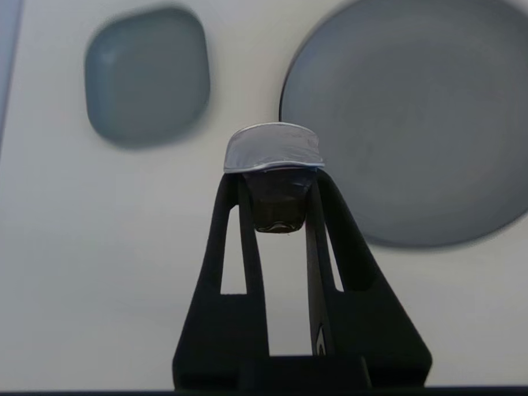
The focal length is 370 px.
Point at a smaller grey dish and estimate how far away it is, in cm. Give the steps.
Position in the image: (146, 66)
Endpoints: (138, 14), (155, 143)
Size in the image = √((155 − 138)² + (143 − 14)²) = 130 px
Physical size ≈ 13.0 cm
Distance from the camera = focal length × physical size / size in the image = 370 × 13.0 / 130 = 37.0 cm
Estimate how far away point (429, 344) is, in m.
0.304
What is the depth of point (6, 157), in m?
0.414
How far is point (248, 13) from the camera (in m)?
0.366
